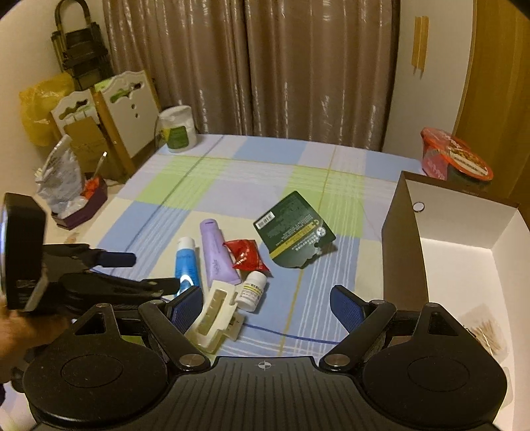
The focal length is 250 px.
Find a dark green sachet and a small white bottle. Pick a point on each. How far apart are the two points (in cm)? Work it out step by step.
Dark green sachet: pixel (294, 228), depth ≈ 36.5 cm
Small white bottle: pixel (251, 290), depth ≈ 29.9 cm
Offset across the image ≈ 9.8 cm
Depth offset = 36.5 − 29.9 = 6.6 cm
Total distance = √(offset across the image² + depth offset²) = √(9.8² + 6.6²) = 11.8 cm
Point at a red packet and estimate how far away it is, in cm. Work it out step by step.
Location: (246, 253)
Edge pixels: (234, 264), (259, 253)
Size in the image = √((259 − 234)² + (264 − 253)²) = 27 px
True size ≈ 3.8 cm
Depth = focal length × true size ÷ size in the image = 250 × 3.8 ÷ 27 = 35.2 cm
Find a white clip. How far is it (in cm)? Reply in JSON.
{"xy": [215, 314], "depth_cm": 27.8}
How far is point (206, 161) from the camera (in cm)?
55.2
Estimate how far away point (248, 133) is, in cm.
153.9
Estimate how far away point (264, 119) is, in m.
1.465
